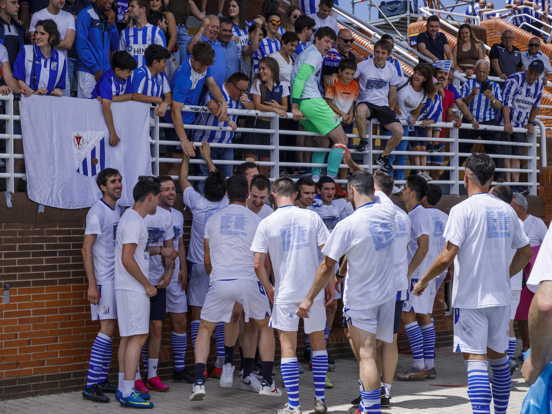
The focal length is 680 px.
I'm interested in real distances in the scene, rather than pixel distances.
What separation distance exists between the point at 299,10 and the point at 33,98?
18.7 ft

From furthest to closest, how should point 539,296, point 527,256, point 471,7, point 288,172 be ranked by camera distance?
point 471,7 > point 288,172 > point 527,256 > point 539,296

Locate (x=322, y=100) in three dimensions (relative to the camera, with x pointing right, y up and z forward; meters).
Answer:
(0.67, 1.55, 9.81)

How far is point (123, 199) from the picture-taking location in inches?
313

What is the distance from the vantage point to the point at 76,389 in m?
7.60

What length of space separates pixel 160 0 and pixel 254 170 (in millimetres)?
3473

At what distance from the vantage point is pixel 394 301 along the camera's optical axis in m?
6.35

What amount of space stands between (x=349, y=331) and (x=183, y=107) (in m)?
3.85

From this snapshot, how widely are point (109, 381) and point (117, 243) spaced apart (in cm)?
171

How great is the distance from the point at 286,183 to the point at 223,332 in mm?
2182

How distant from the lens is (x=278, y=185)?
700 cm

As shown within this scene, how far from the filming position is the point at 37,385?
731 centimetres

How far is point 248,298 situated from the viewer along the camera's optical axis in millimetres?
7253

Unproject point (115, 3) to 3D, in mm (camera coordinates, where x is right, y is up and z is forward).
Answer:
(-2220, 2804, 9323)

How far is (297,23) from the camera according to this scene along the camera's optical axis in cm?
1076

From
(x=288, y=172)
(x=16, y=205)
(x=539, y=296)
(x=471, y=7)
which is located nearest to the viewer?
(x=539, y=296)

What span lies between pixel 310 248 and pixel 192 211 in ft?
6.91

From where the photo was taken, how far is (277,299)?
673 centimetres

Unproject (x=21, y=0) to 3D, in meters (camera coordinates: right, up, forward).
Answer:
(-3.52, 2.86, 9.36)

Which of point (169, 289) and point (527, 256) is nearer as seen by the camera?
point (527, 256)

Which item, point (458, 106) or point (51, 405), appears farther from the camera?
point (458, 106)

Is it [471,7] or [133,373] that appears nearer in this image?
[133,373]

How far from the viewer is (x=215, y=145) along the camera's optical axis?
8.69 metres
